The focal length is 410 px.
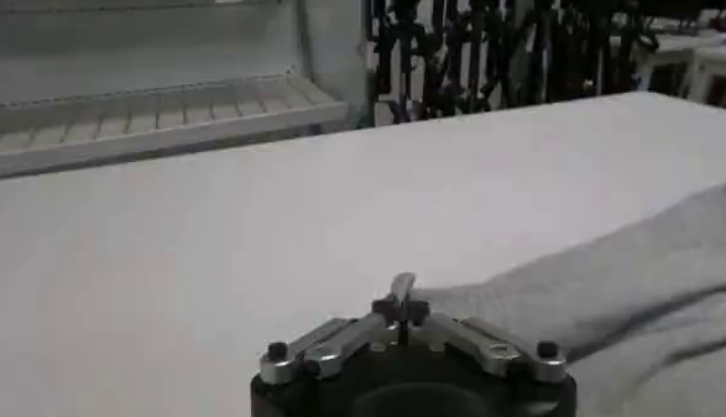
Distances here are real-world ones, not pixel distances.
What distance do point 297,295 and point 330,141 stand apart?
1.085 ft

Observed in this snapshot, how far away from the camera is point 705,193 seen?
398mm

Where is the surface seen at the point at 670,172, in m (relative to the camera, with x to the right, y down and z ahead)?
(0.369, -0.043, 0.474)

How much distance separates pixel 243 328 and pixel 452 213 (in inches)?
8.94

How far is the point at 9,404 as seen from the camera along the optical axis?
24.0cm

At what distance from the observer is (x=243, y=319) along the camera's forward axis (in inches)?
11.43

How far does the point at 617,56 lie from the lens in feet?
4.47

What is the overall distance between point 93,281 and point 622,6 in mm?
1888

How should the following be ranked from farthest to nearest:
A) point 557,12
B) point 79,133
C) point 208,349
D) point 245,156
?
point 557,12, point 79,133, point 245,156, point 208,349

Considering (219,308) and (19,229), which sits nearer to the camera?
(219,308)

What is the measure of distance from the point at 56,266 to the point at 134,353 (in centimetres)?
14.9

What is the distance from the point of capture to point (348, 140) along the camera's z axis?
603 millimetres

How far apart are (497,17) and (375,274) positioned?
1149 millimetres

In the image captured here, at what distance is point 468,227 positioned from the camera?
1.270ft

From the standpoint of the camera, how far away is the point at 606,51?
1.42 meters

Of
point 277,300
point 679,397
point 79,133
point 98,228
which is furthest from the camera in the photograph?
point 79,133

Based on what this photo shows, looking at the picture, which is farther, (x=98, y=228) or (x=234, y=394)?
(x=98, y=228)

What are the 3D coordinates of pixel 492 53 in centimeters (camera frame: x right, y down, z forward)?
(44.5, -52.9, 138.0)

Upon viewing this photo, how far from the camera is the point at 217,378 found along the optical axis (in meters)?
0.25

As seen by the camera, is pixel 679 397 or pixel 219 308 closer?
pixel 679 397

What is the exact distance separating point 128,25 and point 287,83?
0.43 m

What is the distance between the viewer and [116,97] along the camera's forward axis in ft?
3.60

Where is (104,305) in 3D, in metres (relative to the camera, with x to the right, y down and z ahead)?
(-0.193, 0.072, 0.309)
